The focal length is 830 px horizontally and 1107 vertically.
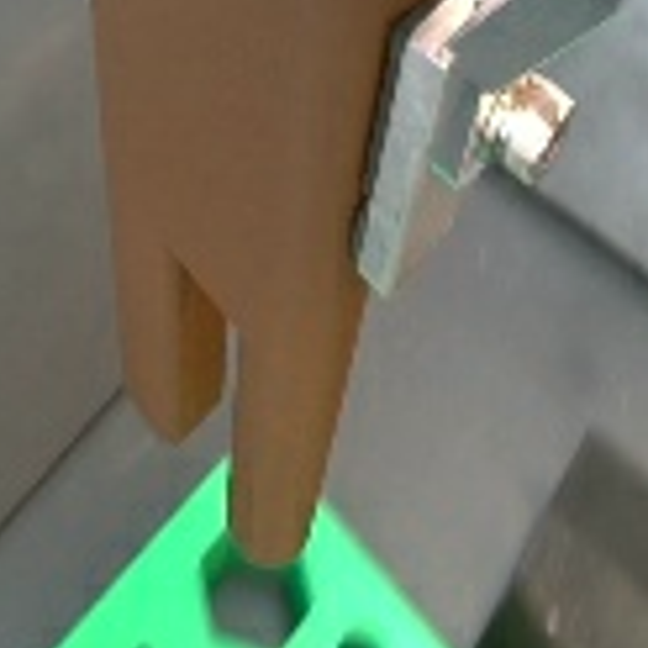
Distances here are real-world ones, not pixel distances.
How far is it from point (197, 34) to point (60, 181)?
328mm

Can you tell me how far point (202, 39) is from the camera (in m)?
0.126

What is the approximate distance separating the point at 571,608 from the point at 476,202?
210 mm

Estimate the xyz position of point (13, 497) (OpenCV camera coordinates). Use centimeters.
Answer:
(-16.4, 6.9, 42.2)

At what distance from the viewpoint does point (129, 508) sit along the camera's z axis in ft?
1.448

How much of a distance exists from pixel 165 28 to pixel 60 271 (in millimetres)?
323

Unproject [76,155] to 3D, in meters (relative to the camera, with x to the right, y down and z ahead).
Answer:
(-0.135, -0.069, 0.436)

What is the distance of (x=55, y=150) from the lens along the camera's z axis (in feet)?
1.401

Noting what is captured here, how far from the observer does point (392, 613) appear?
38.5 centimetres

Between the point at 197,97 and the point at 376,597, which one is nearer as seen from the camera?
the point at 197,97

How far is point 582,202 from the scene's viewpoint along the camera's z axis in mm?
558

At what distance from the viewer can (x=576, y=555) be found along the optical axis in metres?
0.459

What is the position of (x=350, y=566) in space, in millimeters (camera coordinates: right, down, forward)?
(11, 83, 393)

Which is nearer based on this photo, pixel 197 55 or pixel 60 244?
pixel 197 55

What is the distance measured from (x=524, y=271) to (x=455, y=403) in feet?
0.303

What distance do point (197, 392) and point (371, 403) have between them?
27.6 centimetres

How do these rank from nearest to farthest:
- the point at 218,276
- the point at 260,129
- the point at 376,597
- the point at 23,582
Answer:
1. the point at 260,129
2. the point at 218,276
3. the point at 376,597
4. the point at 23,582

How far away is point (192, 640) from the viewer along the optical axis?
0.366 m

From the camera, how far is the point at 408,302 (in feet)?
1.722

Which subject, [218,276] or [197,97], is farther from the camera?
[218,276]

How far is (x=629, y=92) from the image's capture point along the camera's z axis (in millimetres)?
546

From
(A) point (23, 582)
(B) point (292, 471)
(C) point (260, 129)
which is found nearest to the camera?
(C) point (260, 129)
